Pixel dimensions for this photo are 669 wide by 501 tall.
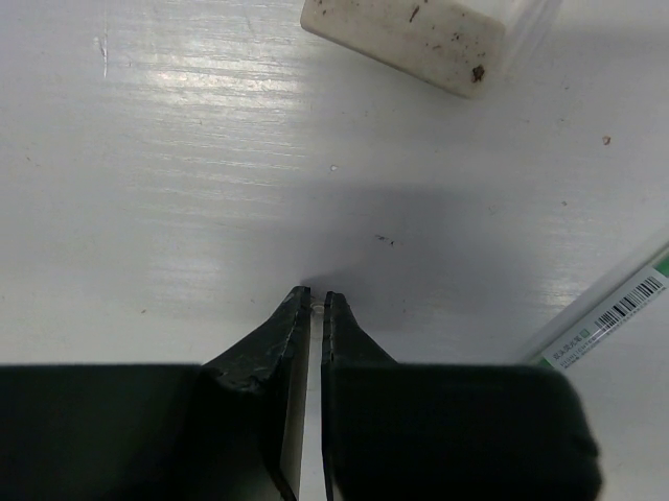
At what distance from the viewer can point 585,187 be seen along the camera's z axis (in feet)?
0.444

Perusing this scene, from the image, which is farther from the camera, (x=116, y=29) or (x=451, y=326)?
(x=451, y=326)

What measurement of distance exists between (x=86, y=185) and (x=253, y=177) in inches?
2.24

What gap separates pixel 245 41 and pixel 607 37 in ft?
0.352

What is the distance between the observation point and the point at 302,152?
13.3 cm

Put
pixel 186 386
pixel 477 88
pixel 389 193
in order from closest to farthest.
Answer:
1. pixel 186 386
2. pixel 477 88
3. pixel 389 193

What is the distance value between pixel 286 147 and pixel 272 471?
3.75 inches

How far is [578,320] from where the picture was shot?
15.2cm

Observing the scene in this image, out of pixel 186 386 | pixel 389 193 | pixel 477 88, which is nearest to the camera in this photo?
pixel 186 386

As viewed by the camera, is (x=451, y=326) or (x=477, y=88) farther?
(x=451, y=326)

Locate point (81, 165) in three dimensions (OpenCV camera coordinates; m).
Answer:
(-0.084, -0.030, 0.135)

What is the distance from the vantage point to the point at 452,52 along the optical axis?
11.3 centimetres

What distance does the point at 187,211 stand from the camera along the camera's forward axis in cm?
14.0

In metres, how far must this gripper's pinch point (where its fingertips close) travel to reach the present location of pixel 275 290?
0.016

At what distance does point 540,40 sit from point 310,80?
6.9 centimetres

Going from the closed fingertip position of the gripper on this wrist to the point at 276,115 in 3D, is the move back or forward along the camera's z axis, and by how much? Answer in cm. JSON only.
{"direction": "back", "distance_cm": 2.1}

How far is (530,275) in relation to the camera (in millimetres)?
147

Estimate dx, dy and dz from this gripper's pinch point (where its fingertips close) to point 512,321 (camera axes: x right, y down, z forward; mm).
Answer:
(73, 9, 4)

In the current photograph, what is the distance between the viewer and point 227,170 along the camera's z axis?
135 millimetres

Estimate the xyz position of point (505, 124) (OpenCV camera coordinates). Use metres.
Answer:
(0.054, -0.041, 0.129)

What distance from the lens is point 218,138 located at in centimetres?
13.1

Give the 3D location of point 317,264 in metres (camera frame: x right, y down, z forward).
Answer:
(-0.006, 0.004, 0.146)

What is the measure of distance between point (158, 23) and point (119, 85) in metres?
0.022

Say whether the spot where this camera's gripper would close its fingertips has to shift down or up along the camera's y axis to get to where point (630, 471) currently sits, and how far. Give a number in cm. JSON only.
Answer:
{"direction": "down", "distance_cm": 7.9}

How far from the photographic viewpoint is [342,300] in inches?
5.19

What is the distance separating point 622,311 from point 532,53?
3.73 inches
